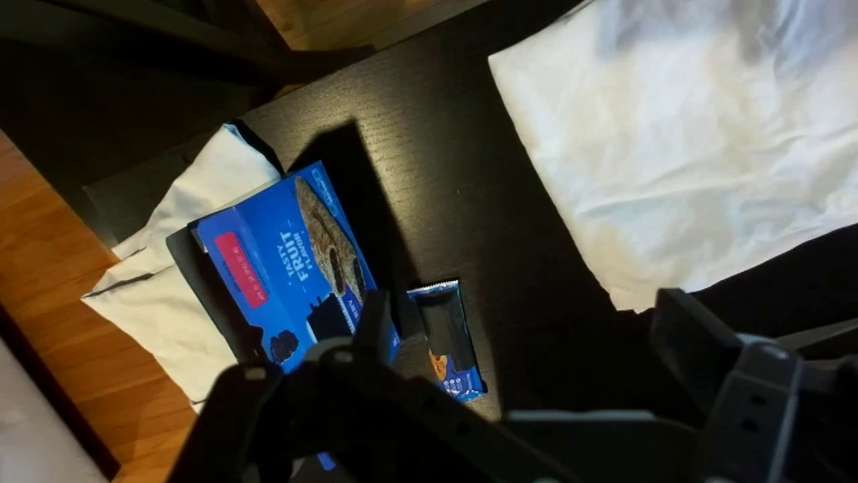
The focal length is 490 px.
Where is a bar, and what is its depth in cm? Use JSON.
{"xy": [448, 338], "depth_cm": 50.2}
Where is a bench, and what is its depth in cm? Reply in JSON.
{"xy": [462, 184], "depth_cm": 43.9}
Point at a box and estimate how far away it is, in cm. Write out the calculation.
Position in the image: (289, 255)
Edge pixels: (255, 193), (327, 338)
Size in pixels = √((327 - 255)² + (338 - 193)²) = 162 px
Real size ≈ 11.7 cm
Depth = focal length × real size / size in pixels = 490 × 11.7 / 162 = 35.4 cm
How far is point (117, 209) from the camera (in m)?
0.50
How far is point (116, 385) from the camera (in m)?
1.51
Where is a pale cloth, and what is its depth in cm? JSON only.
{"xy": [170, 321], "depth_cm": 50.2}
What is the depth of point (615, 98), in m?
0.38
